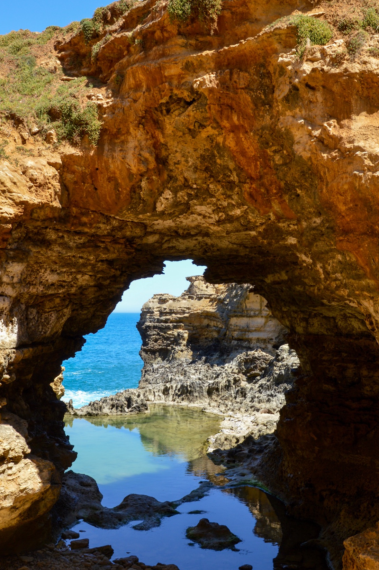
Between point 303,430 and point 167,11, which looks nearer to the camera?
point 167,11

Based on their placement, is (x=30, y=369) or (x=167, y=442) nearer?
(x=30, y=369)

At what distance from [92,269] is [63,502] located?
6885 millimetres

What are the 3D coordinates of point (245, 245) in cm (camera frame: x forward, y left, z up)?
(1143, -130, 90)

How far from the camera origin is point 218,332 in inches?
1521

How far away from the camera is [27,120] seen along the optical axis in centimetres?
1009

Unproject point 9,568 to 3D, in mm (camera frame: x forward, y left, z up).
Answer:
(10098, 3652, -5789)

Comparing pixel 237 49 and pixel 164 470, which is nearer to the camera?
pixel 237 49

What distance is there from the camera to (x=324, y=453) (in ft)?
45.2

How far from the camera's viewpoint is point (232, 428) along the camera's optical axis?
75.0 ft

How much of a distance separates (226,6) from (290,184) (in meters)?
3.50

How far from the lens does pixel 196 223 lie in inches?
418

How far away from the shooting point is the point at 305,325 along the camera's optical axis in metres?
14.3

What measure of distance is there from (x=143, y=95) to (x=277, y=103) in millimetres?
2629

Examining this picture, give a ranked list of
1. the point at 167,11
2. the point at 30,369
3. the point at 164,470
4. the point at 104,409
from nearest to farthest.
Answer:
the point at 167,11 < the point at 30,369 < the point at 164,470 < the point at 104,409

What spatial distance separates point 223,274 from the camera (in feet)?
47.0

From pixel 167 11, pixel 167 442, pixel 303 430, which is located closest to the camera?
pixel 167 11

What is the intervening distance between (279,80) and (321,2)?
1817 mm

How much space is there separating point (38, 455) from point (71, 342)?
381 cm

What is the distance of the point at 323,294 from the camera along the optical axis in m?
10.8

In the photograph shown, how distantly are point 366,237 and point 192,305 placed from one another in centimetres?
3289

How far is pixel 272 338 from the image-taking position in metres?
31.8

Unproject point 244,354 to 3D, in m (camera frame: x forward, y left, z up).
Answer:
(30.12, -3.38, -4.28)
